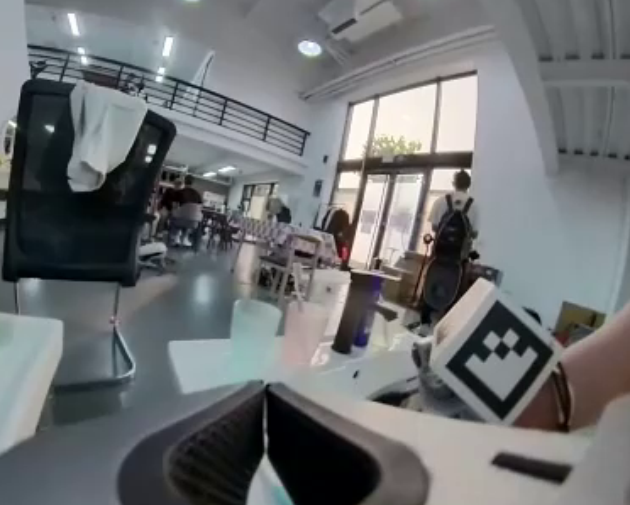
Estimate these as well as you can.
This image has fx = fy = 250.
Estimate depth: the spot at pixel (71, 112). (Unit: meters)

Looks like 0.430 meters.

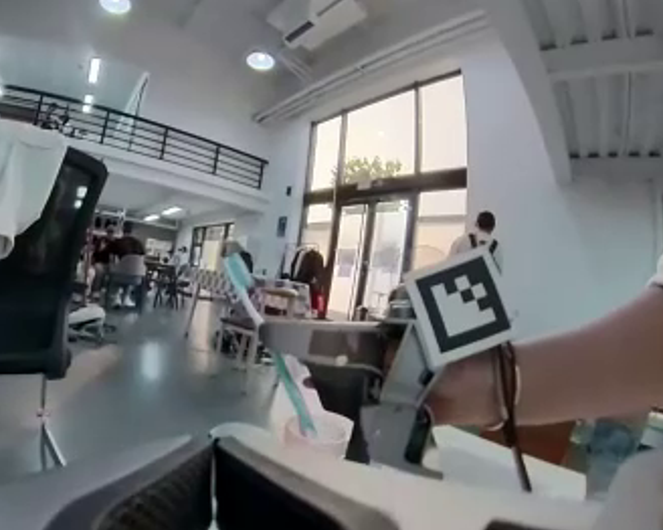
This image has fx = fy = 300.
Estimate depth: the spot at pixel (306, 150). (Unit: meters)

Looks like 6.247 meters.

